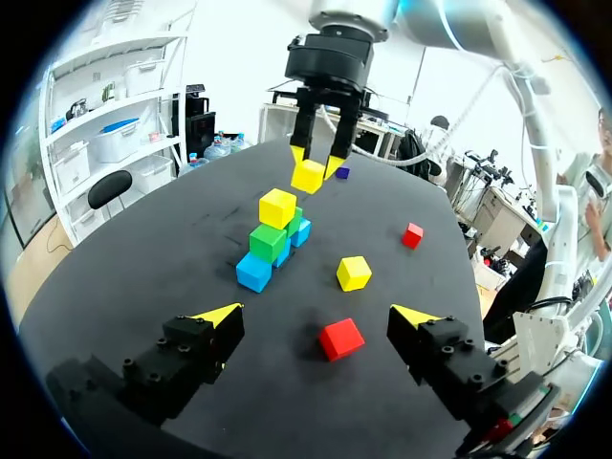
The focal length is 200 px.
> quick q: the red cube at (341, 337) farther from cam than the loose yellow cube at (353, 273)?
no
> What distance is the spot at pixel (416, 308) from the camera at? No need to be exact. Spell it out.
two hundred thirty-eight millimetres
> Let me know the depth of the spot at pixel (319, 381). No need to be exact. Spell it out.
one hundred fifty-five millimetres
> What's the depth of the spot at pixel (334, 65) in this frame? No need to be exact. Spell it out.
one hundred twenty millimetres
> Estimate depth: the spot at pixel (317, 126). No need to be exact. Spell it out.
three thousand thirty-two millimetres
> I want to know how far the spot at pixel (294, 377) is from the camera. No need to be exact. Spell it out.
one hundred fifty-four millimetres
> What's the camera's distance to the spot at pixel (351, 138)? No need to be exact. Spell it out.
two hundred sixteen millimetres
